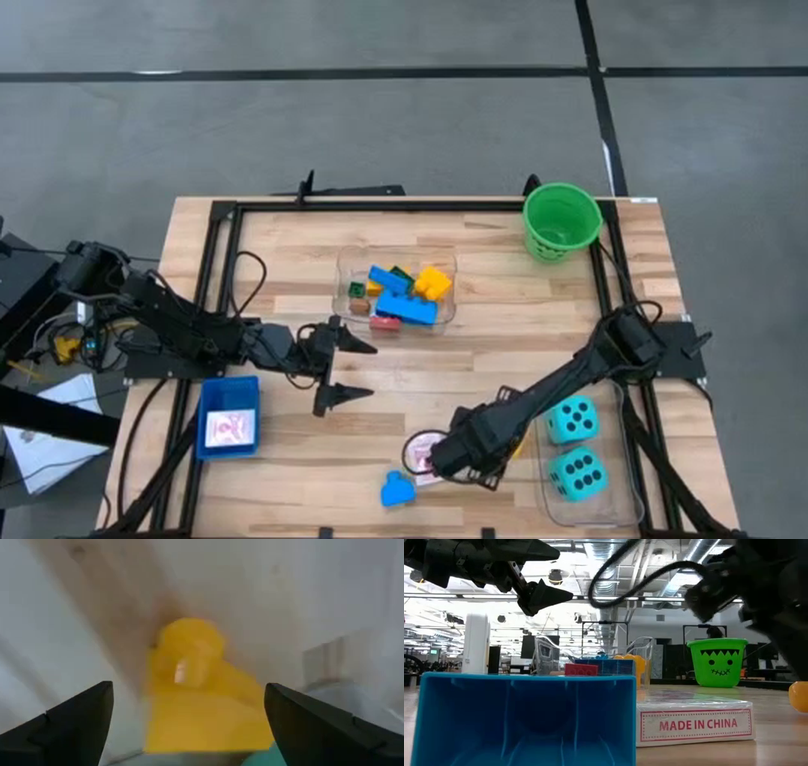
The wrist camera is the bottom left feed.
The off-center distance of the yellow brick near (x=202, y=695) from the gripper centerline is 5mm right.
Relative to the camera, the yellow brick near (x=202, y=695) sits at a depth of 110mm.
